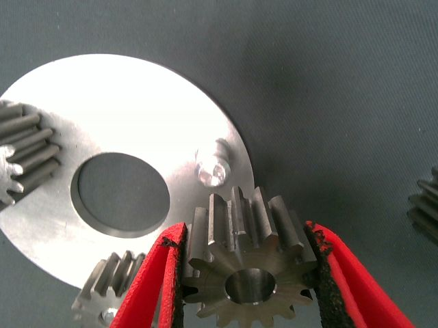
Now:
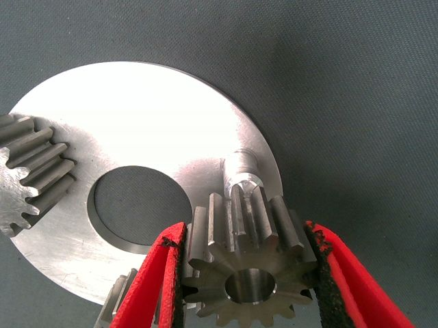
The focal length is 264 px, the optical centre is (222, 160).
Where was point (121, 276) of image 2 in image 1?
[101, 260]
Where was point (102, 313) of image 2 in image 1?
[81, 293]
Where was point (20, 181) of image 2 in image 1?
[6, 159]
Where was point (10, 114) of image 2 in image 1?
[0, 100]
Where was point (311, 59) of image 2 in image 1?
[279, 58]
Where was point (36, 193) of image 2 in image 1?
[21, 171]
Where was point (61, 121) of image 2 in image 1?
[48, 110]
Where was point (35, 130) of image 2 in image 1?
[23, 115]
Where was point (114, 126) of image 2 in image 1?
[97, 114]
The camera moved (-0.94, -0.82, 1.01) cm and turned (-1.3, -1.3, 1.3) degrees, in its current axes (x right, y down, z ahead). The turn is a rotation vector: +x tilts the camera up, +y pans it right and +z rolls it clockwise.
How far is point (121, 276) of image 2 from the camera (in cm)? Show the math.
Match in image 1: (101, 260)
Lens distortion: small
Without the rotation = (101, 260) rotated by (1.3, 1.3, -1.3) degrees = (111, 255)
Shift in y = 255 - 276 = -21 px
Pixels from centre = 255 - 160 = 95 px
Depth = (focal length × move down - pixels from centre × move ahead) / shift = (264 × (-0.82) - 95 × 1.01) / (-21) = (-216.48 - 95.95) / (-21) = -312.43 / (-21) = 14.9 cm
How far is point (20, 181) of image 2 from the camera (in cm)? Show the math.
Match in image 1: (6, 159)
Lens distortion: small
Without the rotation = (6, 159) rotated by (1.3, 1.3, -1.3) degrees = (16, 158)
Shift in y = 158 - 181 = -23 px
Pixels from centre = 158 - 160 = -2 px
Depth = (focal length × move down - pixels from centre × move ahead) / shift = (264 × (-0.82) - (-2) × 1.01) / (-23) = (-216.48 - (-2.02)) / (-23) = -214.46 / (-23) = 9.3 cm
